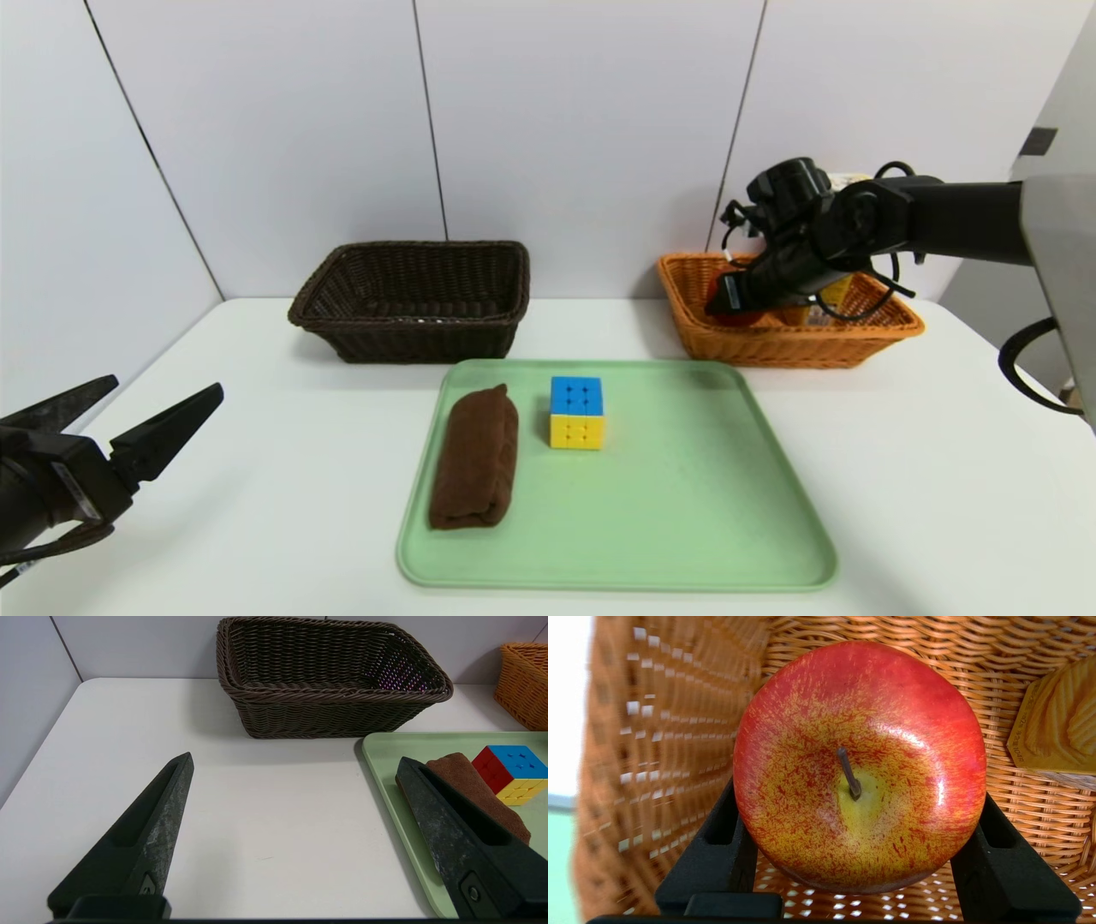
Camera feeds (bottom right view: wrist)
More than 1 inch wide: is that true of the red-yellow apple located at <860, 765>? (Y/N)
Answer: Y.
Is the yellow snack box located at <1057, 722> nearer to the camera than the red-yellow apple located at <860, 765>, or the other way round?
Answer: The red-yellow apple.
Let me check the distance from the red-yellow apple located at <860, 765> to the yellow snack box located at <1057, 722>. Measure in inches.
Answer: 4.9 inches.
